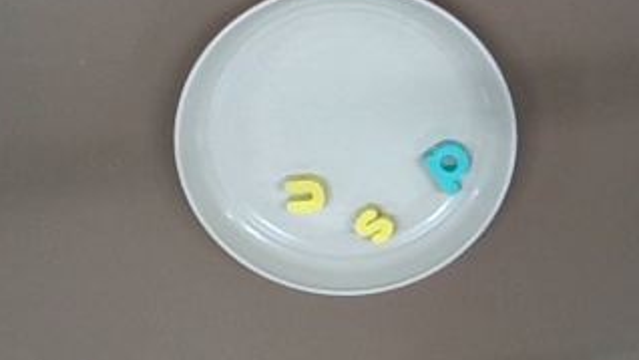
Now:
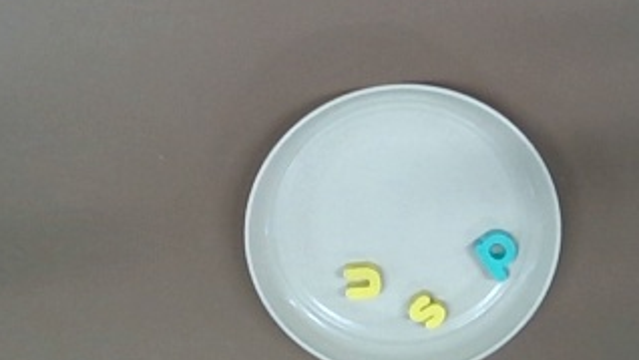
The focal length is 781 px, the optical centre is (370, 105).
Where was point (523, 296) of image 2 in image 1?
[476, 210]
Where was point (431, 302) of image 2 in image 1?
[378, 216]
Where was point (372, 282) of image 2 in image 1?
[315, 195]
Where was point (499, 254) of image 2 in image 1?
[451, 166]
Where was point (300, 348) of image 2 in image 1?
[240, 263]
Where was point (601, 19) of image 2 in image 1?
out of view
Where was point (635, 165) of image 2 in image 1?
[599, 73]
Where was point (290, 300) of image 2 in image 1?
[227, 214]
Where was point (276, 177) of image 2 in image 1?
[207, 84]
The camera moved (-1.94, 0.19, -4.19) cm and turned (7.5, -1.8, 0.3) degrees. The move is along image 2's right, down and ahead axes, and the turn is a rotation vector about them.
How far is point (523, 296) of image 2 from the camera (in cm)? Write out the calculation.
In image 1: (476, 210)
Lens distortion: small
Corrected for the turn = (476, 210) rotated by (-7.5, 1.8, -0.3) degrees = (505, 317)
Shift in y = 317 − 296 = 21 px
Pixels from centre = 317 − 105 = 212 px
Depth = (focal length × move down − pixels from centre × move ahead) / shift = (781 × 0.19 − 212 × (-4.19)) / 21 = (148.39 − (-888.28)) / 21 = 1036.67 / 21 = 49.4 cm
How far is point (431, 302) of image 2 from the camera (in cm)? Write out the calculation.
In image 1: (378, 216)
Lens distortion: small
Corrected for the turn = (378, 216) rotated by (-7.5, 1.8, -0.3) degrees = (404, 323)
Shift in x = 404 − 431 = -27 px
Pixels from centre = 404 − 370 = 34 px
Depth = (focal length × move right − pixels from centre × move ahead) / shift = (781 × (-1.94) − 34 × (-4.19)) / (-27) = (-1515.14 − (-142.46)) / (-27) = -1372.68 / (-27) = 50.8 cm
